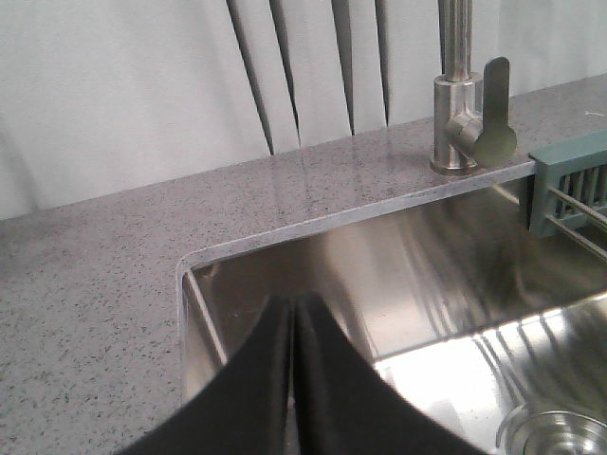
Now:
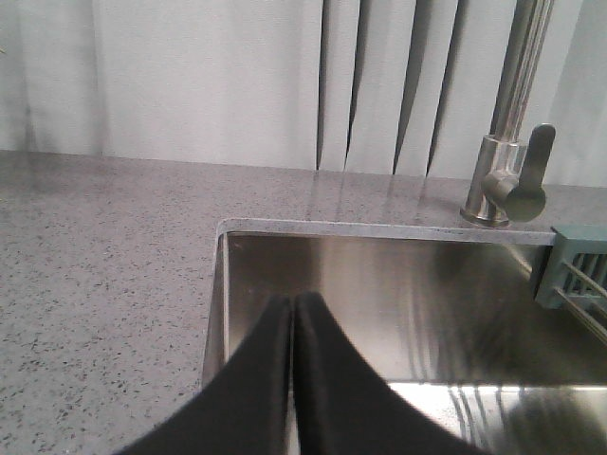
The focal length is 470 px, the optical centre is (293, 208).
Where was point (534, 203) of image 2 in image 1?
[504, 140]
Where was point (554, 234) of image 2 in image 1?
[533, 162]
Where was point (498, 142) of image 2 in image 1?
[451, 85]
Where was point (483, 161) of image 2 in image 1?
[440, 107]
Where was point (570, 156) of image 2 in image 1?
[532, 59]
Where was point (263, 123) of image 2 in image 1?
[198, 125]
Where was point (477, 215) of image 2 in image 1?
[448, 166]
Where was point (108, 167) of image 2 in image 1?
[48, 225]
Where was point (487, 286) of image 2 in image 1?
[477, 235]
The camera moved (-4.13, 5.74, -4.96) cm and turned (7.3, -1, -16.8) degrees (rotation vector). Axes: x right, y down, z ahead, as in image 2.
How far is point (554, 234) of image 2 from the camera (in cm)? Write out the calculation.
In image 1: (533, 162)
Lens distortion: small
Without the rotation = (533, 162) rotated by (-7.3, 1, 16.8) degrees = (539, 295)
Parallax in y = 295 − 234 = 61 px
Pixels from centre = 295 − 208 = 87 px
Depth = (focal length × move down − pixels from centre × move ahead) / parallax = (470 × 5.74 − 87 × (-4.96)) / 61 = (2697.8 − (-431.52)) / 61 = 3129.32 / 61 = 51.3 cm
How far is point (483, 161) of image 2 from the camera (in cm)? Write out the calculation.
In image 1: (440, 107)
Lens distortion: small
Without the rotation = (440, 107) rotated by (-7.3, 1, 16.8) degrees = (461, 214)
Parallax in y = 214 − 161 = 53 px
Pixels from centre = 214 − 208 = 6 px
Depth = (focal length × move down − pixels from centre × move ahead) / parallax = (470 × 5.74 − 6 × (-4.96)) / 53 = (2697.8 − (-29.76)) / 53 = 2727.56 / 53 = 51.5 cm
